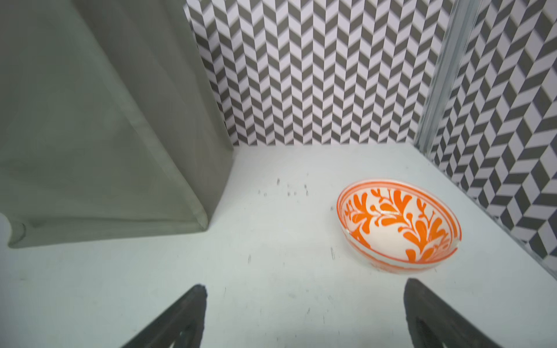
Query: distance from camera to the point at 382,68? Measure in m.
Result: about 0.451m
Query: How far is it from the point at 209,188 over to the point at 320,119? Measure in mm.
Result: about 335mm
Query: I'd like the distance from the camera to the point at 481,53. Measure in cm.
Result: about 36.8cm
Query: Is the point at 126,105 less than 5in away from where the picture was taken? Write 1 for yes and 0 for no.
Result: 0
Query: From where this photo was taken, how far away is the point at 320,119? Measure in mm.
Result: about 513mm
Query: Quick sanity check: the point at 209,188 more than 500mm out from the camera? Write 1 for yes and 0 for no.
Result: 0
